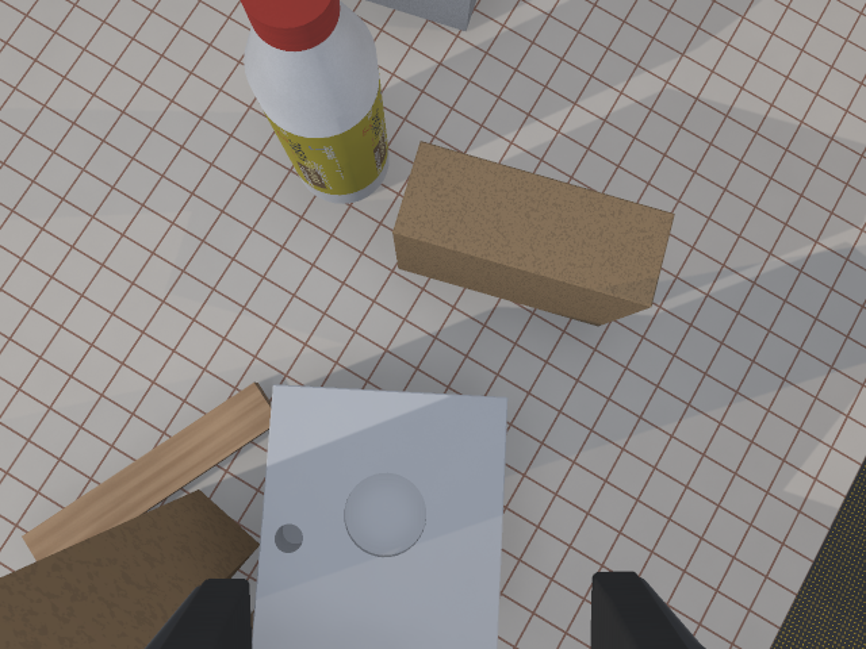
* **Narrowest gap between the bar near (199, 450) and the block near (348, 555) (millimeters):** 8 mm
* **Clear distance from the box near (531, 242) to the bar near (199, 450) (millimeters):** 94 mm
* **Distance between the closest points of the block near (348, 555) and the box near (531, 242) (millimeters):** 51 mm
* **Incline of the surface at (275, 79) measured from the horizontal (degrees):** 67°
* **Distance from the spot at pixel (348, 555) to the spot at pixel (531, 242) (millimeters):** 147 mm
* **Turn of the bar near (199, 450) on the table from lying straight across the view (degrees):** 34°
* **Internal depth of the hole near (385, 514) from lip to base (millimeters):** 3 mm
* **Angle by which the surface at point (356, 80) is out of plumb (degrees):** 23°
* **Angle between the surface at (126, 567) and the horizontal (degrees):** 90°
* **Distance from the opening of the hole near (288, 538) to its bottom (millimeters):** 15 mm
